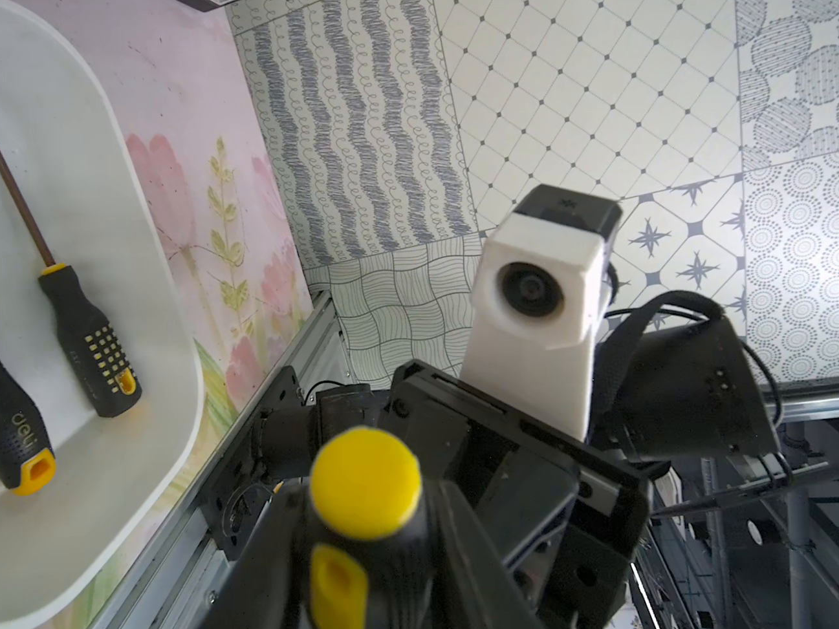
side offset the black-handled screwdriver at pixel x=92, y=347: Left: 6.5 inches
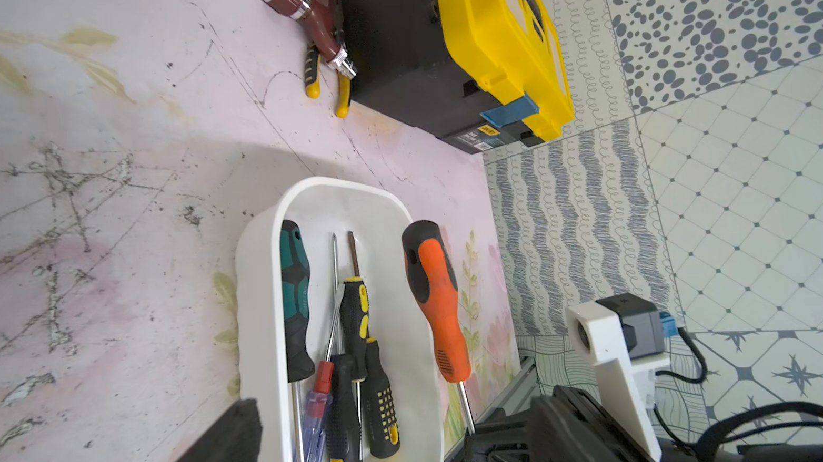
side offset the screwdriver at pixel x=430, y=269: Right: 0.9 inches
